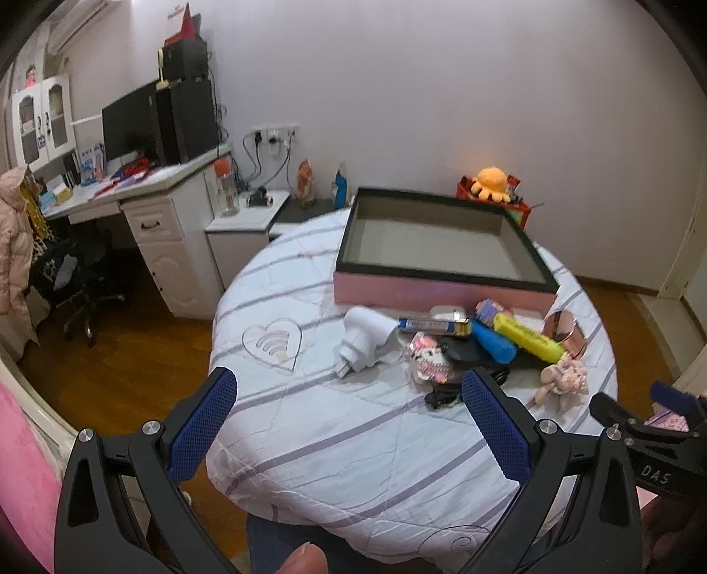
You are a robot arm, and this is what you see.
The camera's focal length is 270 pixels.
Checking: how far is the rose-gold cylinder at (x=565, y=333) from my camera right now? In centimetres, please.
Roughly 22 centimetres.
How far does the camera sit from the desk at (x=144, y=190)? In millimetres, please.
Roughly 757 millimetres.
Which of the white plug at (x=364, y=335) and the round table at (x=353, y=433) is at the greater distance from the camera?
The white plug.
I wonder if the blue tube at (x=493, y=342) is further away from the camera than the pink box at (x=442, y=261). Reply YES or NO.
NO.
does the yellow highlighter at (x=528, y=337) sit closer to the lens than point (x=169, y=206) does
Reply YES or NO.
YES.
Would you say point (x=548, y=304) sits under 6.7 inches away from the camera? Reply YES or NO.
NO.
